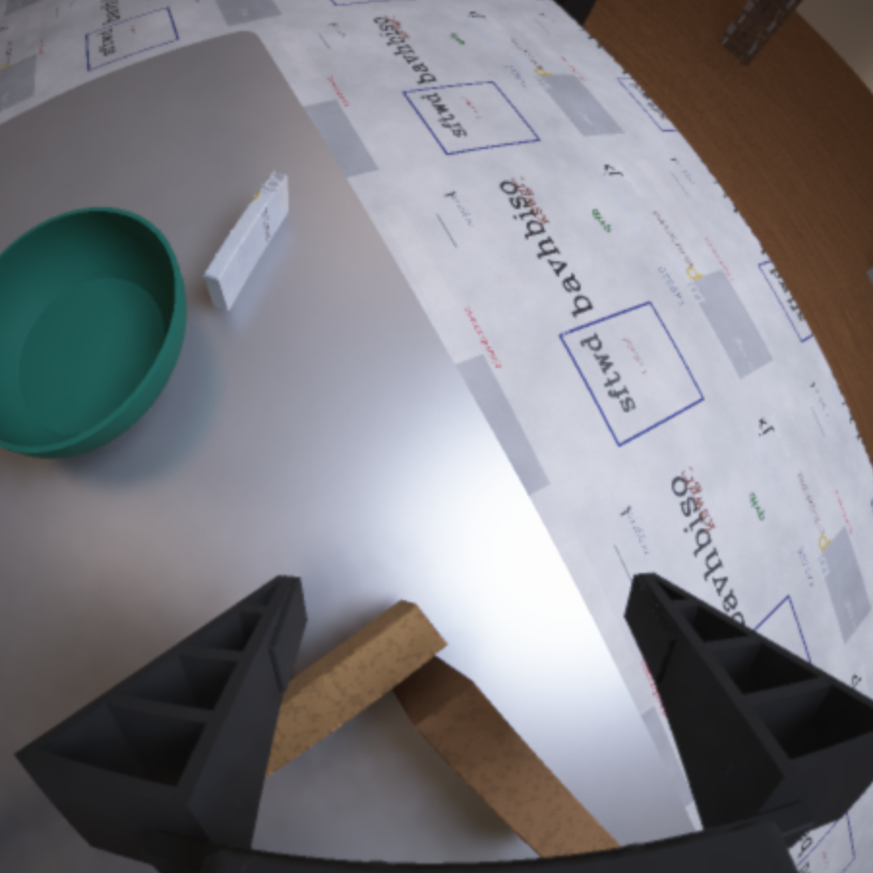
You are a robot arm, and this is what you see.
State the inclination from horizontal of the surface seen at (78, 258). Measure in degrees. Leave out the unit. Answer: 58
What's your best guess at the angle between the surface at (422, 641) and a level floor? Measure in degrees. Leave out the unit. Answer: 0
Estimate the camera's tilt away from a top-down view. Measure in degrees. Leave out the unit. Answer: 19
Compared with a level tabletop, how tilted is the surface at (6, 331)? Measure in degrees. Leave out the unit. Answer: 55
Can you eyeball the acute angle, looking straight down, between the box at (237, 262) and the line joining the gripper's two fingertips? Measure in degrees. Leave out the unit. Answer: 71
